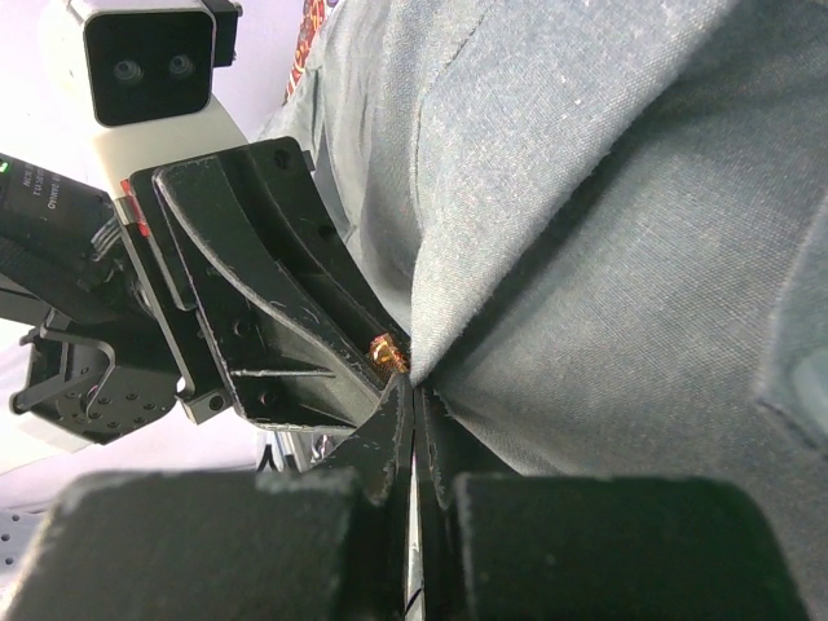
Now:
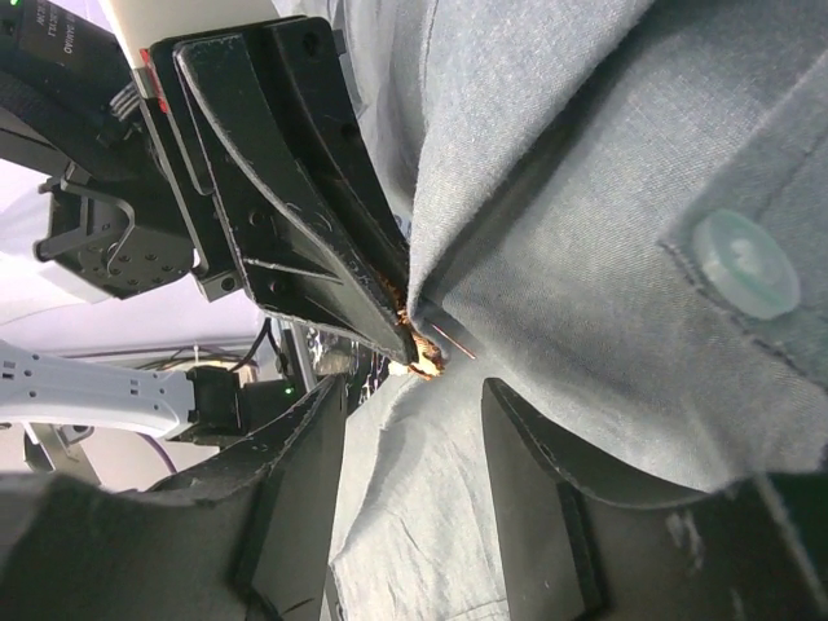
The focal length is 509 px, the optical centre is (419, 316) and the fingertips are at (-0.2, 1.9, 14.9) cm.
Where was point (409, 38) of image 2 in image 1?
[396, 159]
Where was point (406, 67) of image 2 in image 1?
[396, 186]
